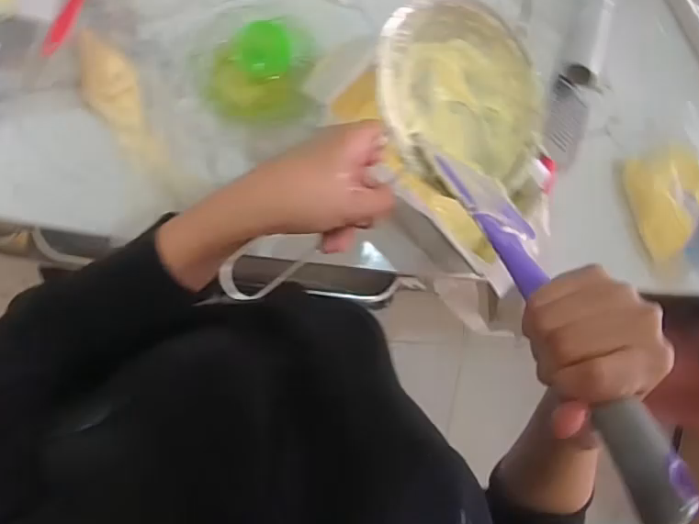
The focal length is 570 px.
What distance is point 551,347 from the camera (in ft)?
0.801

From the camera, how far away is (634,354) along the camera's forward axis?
0.220 meters

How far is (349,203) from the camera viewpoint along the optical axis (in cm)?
32.5

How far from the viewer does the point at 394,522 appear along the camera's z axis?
260mm

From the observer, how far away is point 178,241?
311 mm

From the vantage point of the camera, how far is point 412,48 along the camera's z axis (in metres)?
0.425

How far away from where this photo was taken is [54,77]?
0.439 meters
